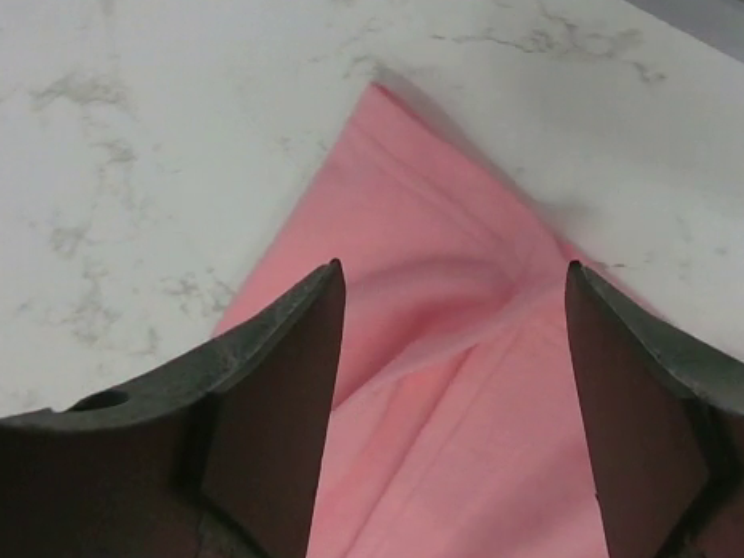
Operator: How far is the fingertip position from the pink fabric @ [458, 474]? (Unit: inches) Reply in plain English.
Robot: The fingertips are 5.8 inches from the pink fabric.
